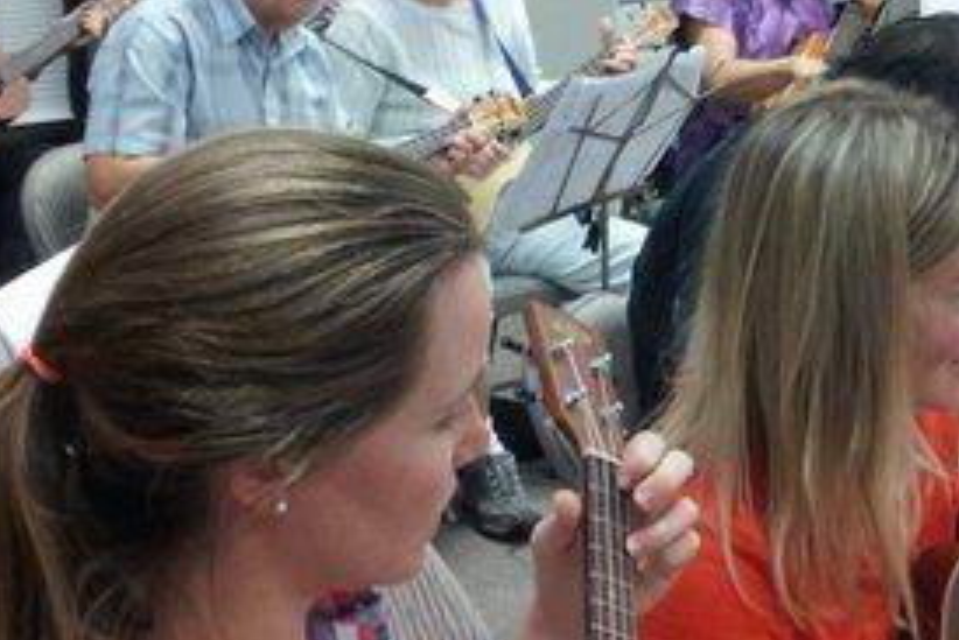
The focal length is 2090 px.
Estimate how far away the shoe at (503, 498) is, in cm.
414.1
